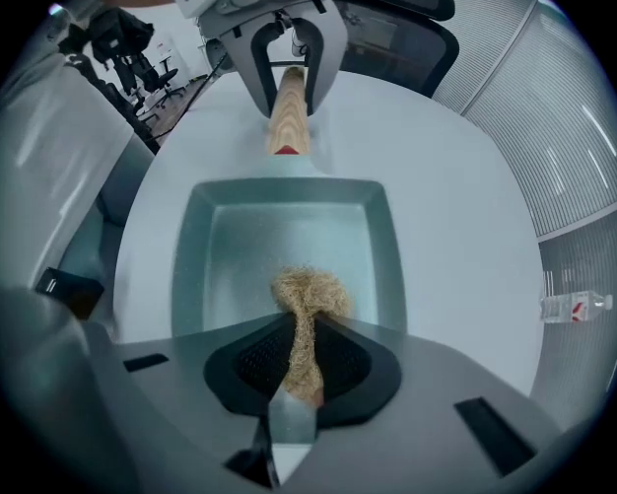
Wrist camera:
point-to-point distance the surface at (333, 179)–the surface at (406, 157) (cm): 14.5
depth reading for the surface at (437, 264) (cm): 12.5
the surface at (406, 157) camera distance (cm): 16.2
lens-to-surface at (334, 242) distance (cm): 12.5
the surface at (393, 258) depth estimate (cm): 10.0
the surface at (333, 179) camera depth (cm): 10.5
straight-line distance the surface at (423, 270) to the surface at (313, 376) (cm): 13.3
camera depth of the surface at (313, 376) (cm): 8.9
